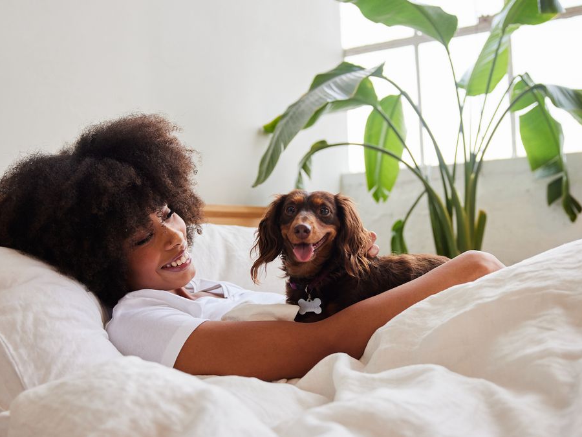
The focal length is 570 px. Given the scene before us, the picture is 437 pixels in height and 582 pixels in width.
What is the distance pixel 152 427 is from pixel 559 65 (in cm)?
378

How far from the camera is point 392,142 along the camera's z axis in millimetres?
3531

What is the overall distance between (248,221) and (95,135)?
4.88 feet

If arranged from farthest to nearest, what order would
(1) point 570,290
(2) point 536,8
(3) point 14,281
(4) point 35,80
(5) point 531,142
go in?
(5) point 531,142, (2) point 536,8, (4) point 35,80, (3) point 14,281, (1) point 570,290

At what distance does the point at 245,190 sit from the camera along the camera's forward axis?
3114 mm

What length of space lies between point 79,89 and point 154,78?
47 centimetres

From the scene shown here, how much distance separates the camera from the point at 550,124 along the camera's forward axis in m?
3.16

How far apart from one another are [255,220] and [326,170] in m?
1.14

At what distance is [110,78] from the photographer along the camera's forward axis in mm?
2218

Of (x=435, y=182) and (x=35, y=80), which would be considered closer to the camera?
(x=35, y=80)

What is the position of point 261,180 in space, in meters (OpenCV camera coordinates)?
(-0.14, -0.18, 2.70)

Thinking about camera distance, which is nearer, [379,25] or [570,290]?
[570,290]

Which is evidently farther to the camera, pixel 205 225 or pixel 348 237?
pixel 205 225

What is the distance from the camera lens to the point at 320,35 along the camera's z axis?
13.2 ft

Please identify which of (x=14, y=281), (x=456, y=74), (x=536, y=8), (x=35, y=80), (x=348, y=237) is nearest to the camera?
(x=14, y=281)

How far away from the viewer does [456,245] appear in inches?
121

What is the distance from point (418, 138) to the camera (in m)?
4.08

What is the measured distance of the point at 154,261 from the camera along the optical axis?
4.54 ft

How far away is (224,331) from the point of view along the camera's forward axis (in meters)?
1.14

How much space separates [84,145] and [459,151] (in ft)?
9.74

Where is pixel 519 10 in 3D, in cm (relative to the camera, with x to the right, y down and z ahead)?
(108, -98, 271)

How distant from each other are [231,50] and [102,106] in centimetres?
108

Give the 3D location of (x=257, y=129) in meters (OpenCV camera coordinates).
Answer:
(-0.20, -0.51, 3.25)
